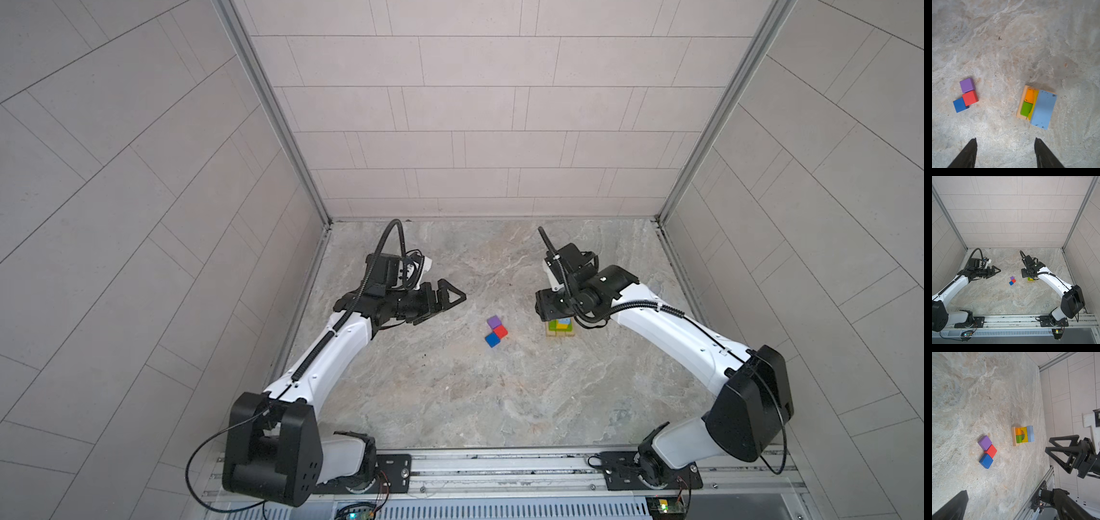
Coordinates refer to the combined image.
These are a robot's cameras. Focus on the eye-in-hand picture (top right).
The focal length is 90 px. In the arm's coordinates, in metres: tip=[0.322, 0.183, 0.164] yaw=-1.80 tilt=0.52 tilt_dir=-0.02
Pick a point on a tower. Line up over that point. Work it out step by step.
Tower: pixel (1035, 106)
Going straight down, the gripper lands at: (1011, 114)
Error right in the picture ≈ 0.047 m
Error up in the picture ≈ 0.027 m
Picture right, in the arm's axes = (cos(yaw), sin(yaw)) = (cos(-1.80), sin(-1.80)) = (-0.227, -0.974)
Picture up, in the arm's axes = (-sin(yaw), cos(yaw)) = (0.974, -0.227)
Move = error right × picture right + error up × picture up = 0.047 × (-0.227, -0.974) + 0.027 × (0.974, -0.227) = (0.016, -0.052) m
Goal = tip + move = (0.322, 0.183) + (0.016, -0.052) = (0.338, 0.131) m
Length of the move = √(0.016² + (-0.052)²) = 0.054 m
Lined up before moving (within 0.02 m)? 0.054 ≥ 0.02, so no
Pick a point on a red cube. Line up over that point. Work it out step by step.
Red cube: pixel (970, 97)
Going straight down, the gripper lands at: (1011, 114)
Error right in the picture ≈ -0.103 m
Error up in the picture ≈ 0.040 m
Picture right, in the arm's axes = (cos(yaw), sin(yaw)) = (cos(-1.80), sin(-1.80)) = (-0.227, -0.974)
Picture up, in the arm's axes = (-sin(yaw), cos(yaw)) = (0.974, -0.227)
Move = error right × picture right + error up × picture up = -0.103 × (-0.227, -0.974) + 0.040 × (0.974, -0.227) = (0.062, 0.091) m
Goal = tip + move = (0.322, 0.183) + (0.062, 0.091) = (0.384, 0.274) m
Length of the move = √(0.062² + 0.091²) = 0.110 m
Lined up before moving (within 0.02 m)? 0.110 ≥ 0.02, so no
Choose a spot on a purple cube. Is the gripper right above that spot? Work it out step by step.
Purple cube: pixel (967, 85)
Going straight down, the gripper lands at: (1011, 114)
Error right in the picture ≈ -0.110 m
Error up in the picture ≈ 0.069 m
Picture right, in the arm's axes = (cos(yaw), sin(yaw)) = (cos(-1.80), sin(-1.80)) = (-0.227, -0.974)
Picture up, in the arm's axes = (-sin(yaw), cos(yaw)) = (0.974, -0.227)
Move = error right × picture right + error up × picture up = -0.110 × (-0.227, -0.974) + 0.069 × (0.974, -0.227) = (0.092, 0.091) m
Goal = tip + move = (0.322, 0.183) + (0.092, 0.091) = (0.414, 0.274) m
Length of the move = √(0.092² + 0.091²) = 0.129 m
Lined up (within 0.02 m)? 0.129 ≥ 0.02, so no
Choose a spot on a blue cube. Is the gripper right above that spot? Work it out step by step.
Blue cube: pixel (959, 105)
Going straight down, the gripper lands at: (1011, 114)
Error right in the picture ≈ -0.132 m
Error up in the picture ≈ 0.023 m
Picture right, in the arm's axes = (cos(yaw), sin(yaw)) = (cos(-1.80), sin(-1.80)) = (-0.227, -0.974)
Picture up, in the arm's axes = (-sin(yaw), cos(yaw)) = (0.974, -0.227)
Move = error right × picture right + error up × picture up = -0.132 × (-0.227, -0.974) + 0.023 × (0.974, -0.227) = (0.052, 0.123) m
Goal = tip + move = (0.322, 0.183) + (0.052, 0.123) = (0.374, 0.306) m
Length of the move = √(0.052² + 0.123²) = 0.134 m
Lined up (within 0.02 m)? 0.134 ≥ 0.02, so no
